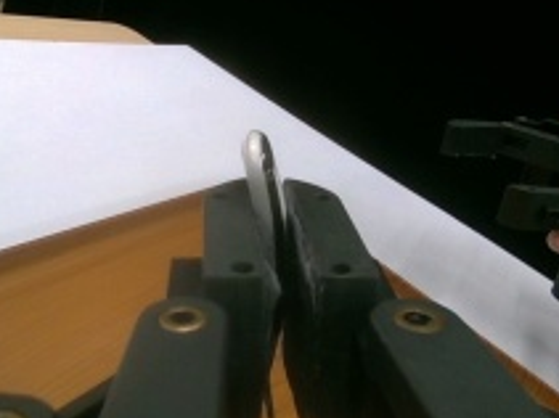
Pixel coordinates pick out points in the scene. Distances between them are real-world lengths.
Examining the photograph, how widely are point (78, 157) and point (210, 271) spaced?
0.980ft

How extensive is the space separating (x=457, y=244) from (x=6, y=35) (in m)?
0.44

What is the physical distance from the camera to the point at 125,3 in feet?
4.81

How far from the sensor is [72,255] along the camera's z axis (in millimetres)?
268

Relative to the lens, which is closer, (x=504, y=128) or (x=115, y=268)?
(x=115, y=268)

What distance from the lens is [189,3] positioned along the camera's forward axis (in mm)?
1385

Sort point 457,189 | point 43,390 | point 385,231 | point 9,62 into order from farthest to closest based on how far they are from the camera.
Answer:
point 457,189, point 385,231, point 9,62, point 43,390

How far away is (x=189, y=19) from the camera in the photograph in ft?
4.58

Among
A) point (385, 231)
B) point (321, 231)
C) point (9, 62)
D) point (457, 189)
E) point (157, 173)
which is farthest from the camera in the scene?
point (457, 189)

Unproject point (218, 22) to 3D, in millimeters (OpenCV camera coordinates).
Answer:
(-149, -449, 1363)

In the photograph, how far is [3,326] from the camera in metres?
0.21

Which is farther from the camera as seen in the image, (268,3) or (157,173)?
(268,3)

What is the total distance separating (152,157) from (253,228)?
319 mm

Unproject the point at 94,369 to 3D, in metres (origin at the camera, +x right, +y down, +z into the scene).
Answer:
(-0.073, 0.063, 0.221)

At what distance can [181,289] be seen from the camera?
83 mm

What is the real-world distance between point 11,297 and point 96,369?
4.8cm

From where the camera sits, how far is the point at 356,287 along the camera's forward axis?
0.08 metres

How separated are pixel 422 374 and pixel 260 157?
0.05 m

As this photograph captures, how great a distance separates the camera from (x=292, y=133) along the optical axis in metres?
0.56

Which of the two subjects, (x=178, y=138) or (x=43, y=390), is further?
(x=178, y=138)

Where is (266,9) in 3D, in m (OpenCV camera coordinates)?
(-0.033, -0.455, 1.300)

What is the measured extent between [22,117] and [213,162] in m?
0.14

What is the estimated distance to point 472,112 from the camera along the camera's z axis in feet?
3.80
